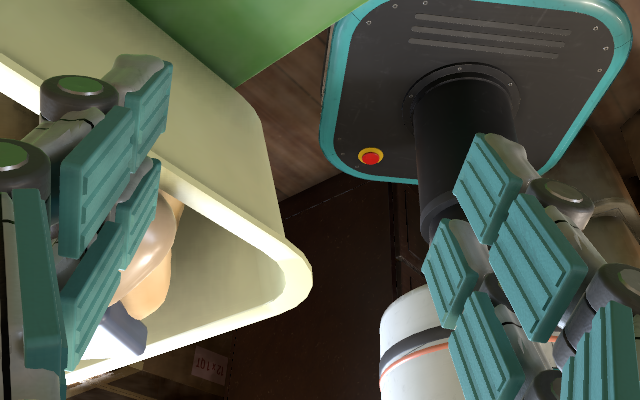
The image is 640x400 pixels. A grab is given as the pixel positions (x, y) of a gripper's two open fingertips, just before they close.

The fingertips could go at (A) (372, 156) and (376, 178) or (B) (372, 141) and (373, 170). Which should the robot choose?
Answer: B

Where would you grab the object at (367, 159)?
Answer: [[355, 155], [385, 156]]

